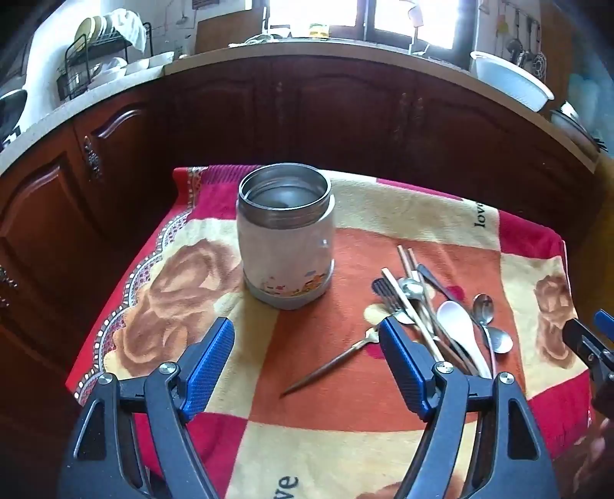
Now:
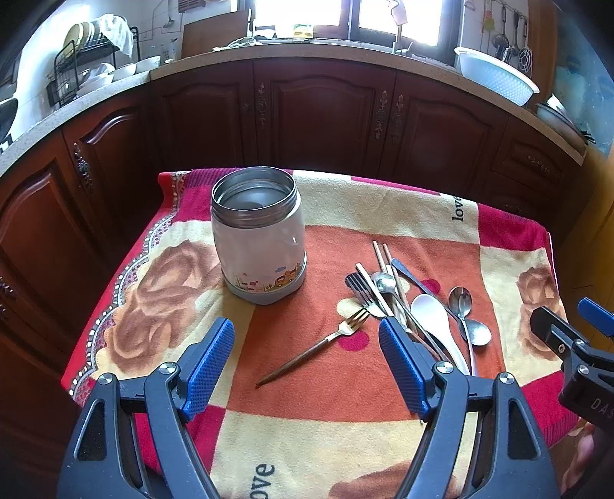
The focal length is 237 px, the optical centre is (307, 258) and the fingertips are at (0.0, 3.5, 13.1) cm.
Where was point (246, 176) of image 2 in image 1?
[276, 173]
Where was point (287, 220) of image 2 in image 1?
[321, 221]
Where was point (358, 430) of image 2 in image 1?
[385, 440]
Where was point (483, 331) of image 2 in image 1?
[505, 339]
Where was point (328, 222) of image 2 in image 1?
[353, 224]
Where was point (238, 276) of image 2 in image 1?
[264, 279]
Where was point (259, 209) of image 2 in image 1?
[293, 209]
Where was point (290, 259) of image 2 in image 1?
[318, 262]
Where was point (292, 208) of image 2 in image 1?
[326, 209]
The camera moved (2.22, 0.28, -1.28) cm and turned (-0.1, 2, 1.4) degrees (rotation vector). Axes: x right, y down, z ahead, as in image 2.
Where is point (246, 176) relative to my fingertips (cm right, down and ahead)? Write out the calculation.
Same point in image 1: (276, 173)
Lens distortion: too large to triangulate
Estimated depth ≈ 23.2 cm
Right of the camera ≈ -6.3 cm
Down from the camera ≈ -8.5 cm
From the fingertips = (right, down, depth) − fingertips = (-6.3, -8.5, 23.2) − (0.0, 3.5, 13.1) = (-6.3, -12.0, 10.1) cm
Between the fingers? no
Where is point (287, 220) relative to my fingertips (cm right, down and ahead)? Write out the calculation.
Same point in image 1: (321, 221)
Lens distortion: small
Without the rotation = (321, 221) rotated by (0.1, -2, -1.4) degrees = (312, 220)
Parallax in x = 312 − 287 = 25 px
Pixels from centre = 312 − 307 = 5 px
Depth = (focal length × move right − pixels from centre × move ahead) ÷ parallax = (237 × 2.22 − 5 × (-1.28)) ÷ 25 = (526.14 − (-6.4)) ÷ 25 = 532.54 ÷ 25 = 21.3 cm
Right of the camera = (x − centre x) × depth ÷ focal length = (287 − 307) × 21.3 ÷ 237 = -1.8 cm
Down from the camera = (y − centre y) × depth ÷ focal length = (220 − 258) × 21.3 ÷ 237 = -3.4 cm
From the fingertips = (right, down, depth) − fingertips = (-1.8, -3.4, 21.3) − (0.0, 3.5, 13.1) = (-1.8, -6.9, 8.2) cm
Between the fingers? no
